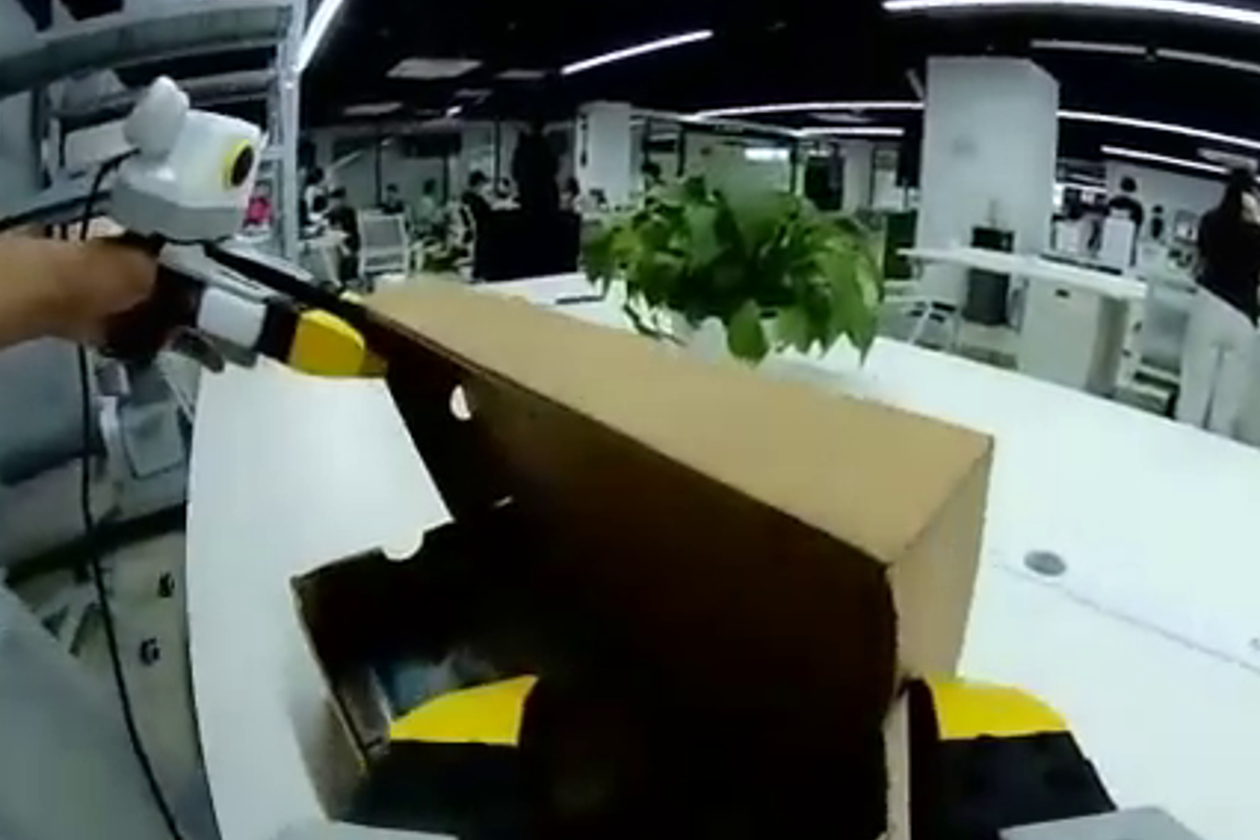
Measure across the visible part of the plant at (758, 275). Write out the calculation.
Actual size ≈ 35.5 cm
Edge pixels: (588, 246), (879, 297)
Size in pixels = sqrt((879 - 588)^2 + (297 - 246)^2) = 295 px
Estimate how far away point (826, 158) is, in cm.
586.4
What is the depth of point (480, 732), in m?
0.085
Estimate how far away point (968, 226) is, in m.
5.267
